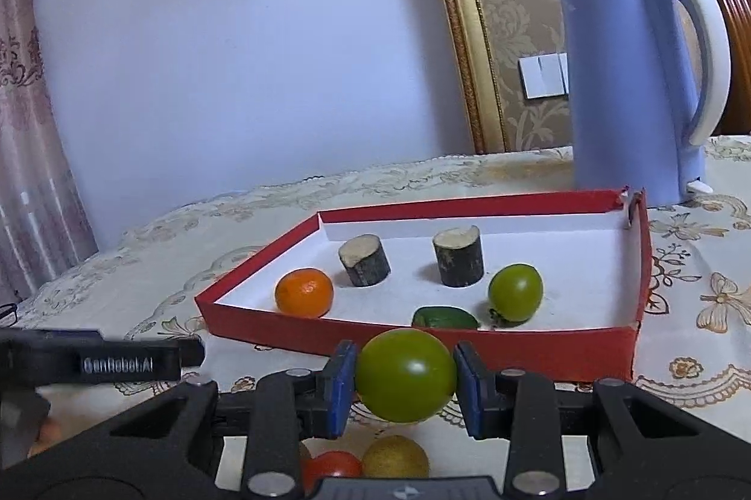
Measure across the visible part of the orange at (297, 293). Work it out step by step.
Physical size: about 4.6 cm
Endpoints: (273, 293), (333, 293)
Size in the image = 333 - 273 = 60 px
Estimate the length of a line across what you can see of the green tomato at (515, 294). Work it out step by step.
Physical size: about 3.4 cm
Endpoints: (488, 294), (543, 294)
Size in the image = 543 - 488 = 55 px
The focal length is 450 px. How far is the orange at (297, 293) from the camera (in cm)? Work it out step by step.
Depth = focal length * physical size / size in the image = 450 * 4.6 / 60 = 34.5 cm
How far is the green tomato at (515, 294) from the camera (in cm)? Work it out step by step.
Depth = focal length * physical size / size in the image = 450 * 3.4 / 55 = 27.8 cm
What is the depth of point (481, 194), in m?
0.531
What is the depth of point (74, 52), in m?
1.017
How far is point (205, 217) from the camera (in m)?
0.722
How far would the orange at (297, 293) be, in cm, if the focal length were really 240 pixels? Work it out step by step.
Depth = focal length * physical size / size in the image = 240 * 4.6 / 60 = 18.4 cm
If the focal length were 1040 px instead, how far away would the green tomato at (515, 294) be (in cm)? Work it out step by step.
Depth = focal length * physical size / size in the image = 1040 * 3.4 / 55 = 64.3 cm
